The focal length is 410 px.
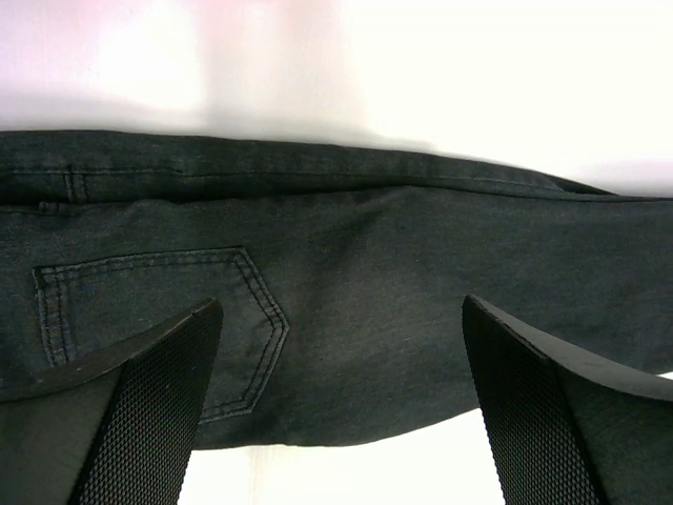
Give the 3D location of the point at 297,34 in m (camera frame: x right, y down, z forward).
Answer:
(-0.029, -0.141, 0.262)

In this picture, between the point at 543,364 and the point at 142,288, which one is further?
the point at 142,288

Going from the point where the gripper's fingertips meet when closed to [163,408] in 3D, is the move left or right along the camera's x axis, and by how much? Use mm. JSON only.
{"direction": "left", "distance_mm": 43}

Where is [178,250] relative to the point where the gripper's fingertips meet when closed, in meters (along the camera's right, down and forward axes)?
(-0.095, -0.020, 0.094)

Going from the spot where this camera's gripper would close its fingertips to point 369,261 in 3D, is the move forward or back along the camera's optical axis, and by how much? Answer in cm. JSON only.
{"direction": "forward", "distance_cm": 12.9}

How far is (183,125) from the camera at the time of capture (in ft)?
0.828

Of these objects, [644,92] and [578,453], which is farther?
[644,92]

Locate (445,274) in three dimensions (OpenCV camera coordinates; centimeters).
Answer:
(7.4, 1.4, 29.7)

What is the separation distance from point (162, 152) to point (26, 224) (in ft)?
0.257

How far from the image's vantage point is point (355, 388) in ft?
0.942

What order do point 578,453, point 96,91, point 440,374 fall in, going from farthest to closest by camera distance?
point 440,374, point 96,91, point 578,453

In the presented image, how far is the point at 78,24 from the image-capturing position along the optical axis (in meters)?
0.231

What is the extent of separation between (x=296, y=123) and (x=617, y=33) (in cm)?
26.8

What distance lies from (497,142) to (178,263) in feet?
0.790

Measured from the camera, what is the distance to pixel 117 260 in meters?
0.231

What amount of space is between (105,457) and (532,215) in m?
0.302

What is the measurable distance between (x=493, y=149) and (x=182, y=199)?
0.223 metres

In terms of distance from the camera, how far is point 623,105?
33.2 cm

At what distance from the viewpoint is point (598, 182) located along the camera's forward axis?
0.337m

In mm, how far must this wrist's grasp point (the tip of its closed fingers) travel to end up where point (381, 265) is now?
136

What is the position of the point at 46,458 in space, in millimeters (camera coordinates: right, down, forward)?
(-46, 32, 63)

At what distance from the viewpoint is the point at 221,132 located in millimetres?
258

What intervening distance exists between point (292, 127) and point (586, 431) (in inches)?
9.41

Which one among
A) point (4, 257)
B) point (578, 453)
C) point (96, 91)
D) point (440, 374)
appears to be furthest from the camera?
point (440, 374)

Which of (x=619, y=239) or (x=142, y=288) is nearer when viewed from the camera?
(x=142, y=288)

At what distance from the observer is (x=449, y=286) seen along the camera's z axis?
30.1 cm

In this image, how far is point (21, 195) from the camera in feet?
0.722
